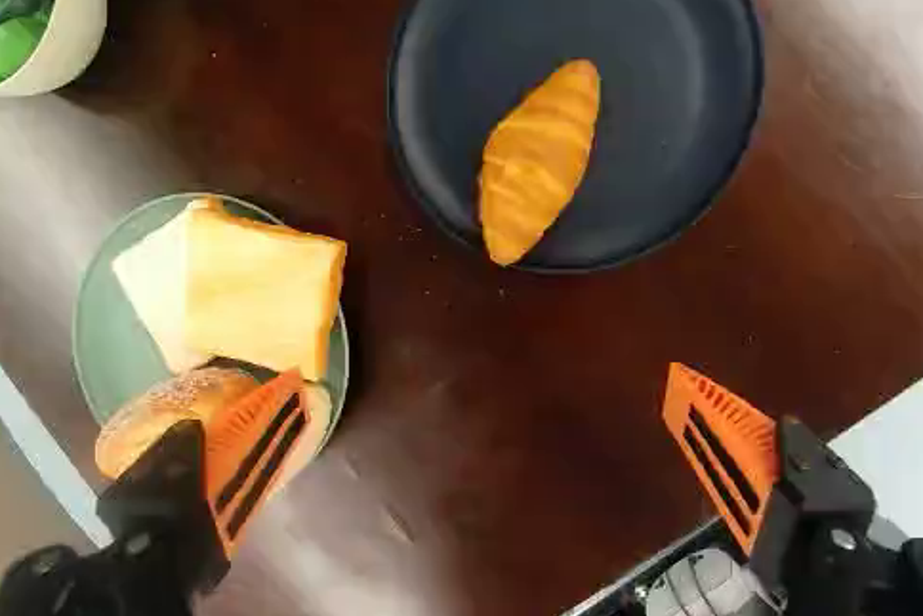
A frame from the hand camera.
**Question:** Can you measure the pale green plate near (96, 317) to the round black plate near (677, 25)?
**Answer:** 52.2 centimetres.

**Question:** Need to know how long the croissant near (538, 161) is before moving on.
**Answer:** 14.2 centimetres.

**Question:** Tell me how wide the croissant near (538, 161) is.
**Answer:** 6.6 centimetres.

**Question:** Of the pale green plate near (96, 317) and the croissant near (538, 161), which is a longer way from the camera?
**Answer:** The pale green plate.

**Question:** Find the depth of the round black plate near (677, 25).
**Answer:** 30.8 centimetres.

